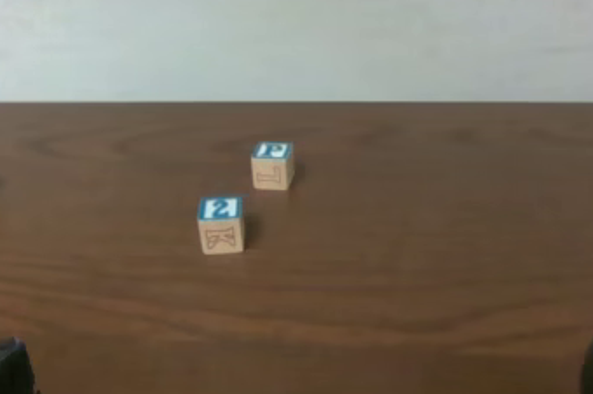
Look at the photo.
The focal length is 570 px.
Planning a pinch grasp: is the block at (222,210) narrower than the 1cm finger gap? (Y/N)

N

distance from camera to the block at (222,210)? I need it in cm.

The block at (222,210) is at a depth of 40.2cm.

